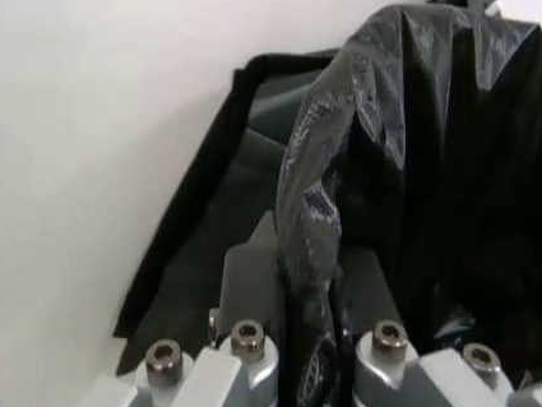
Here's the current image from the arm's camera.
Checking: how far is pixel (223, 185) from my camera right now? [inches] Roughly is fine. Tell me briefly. The camera sees pixel (223, 185) at a depth of 14 inches.
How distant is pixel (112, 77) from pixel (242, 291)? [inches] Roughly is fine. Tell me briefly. The 3D distance between pixel (242, 291) and pixel (112, 77) comes to 11 inches.
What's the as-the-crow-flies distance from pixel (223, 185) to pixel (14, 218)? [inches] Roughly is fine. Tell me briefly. The straight-line distance between pixel (223, 185) and pixel (14, 218) is 8 inches.
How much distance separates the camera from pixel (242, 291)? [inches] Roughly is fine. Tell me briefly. Looking through the camera, pixel (242, 291) is about 4 inches away.
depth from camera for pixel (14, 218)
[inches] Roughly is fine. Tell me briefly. The z-distance from the camera to pixel (14, 218) is 14 inches.
